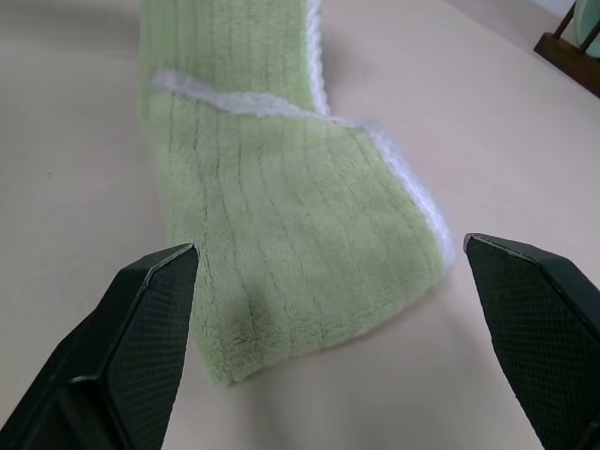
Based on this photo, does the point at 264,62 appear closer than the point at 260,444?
No

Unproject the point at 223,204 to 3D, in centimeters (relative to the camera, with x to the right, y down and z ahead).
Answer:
(-3.4, -0.9, 17.8)

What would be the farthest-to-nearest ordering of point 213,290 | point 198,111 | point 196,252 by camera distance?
1. point 198,111
2. point 213,290
3. point 196,252

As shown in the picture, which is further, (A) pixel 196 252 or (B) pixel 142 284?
(A) pixel 196 252

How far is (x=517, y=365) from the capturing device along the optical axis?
0.080 m

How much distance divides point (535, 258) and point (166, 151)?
0.554 ft

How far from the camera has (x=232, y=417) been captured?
0.133 meters

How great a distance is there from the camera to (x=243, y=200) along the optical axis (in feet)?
0.592

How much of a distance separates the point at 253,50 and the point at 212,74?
0.026 m

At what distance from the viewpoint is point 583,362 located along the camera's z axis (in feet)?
0.205

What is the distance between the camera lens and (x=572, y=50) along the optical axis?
383mm

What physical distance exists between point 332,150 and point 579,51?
0.335 m

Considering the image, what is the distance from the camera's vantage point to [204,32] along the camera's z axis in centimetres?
21.6

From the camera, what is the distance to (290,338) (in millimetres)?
147

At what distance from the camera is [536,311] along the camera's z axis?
73 millimetres

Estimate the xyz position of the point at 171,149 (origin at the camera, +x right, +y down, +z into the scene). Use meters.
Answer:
(-0.064, -0.037, 0.197)

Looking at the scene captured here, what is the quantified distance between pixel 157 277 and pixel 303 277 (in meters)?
0.088

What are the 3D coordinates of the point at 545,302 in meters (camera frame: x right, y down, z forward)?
(0.044, 0.014, 0.071)

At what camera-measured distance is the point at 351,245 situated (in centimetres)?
16.6

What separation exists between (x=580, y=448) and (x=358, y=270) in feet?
0.334

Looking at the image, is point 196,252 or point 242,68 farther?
point 242,68

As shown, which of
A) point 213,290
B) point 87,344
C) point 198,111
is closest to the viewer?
point 87,344

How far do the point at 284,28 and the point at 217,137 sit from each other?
0.076m
